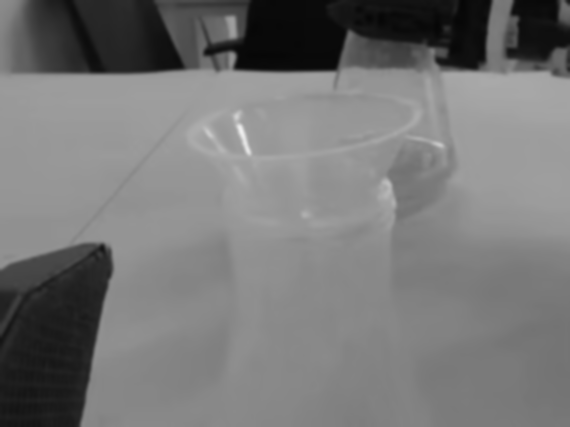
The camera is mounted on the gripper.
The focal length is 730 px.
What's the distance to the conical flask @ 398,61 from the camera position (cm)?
40.0 cm
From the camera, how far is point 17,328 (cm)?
7.0 cm
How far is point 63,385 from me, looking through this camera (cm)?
8.1 cm
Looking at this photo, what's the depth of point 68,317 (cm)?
8.3 cm
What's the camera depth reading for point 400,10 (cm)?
38.3 cm
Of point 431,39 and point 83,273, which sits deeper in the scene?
point 431,39
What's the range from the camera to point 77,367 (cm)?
8.6 cm
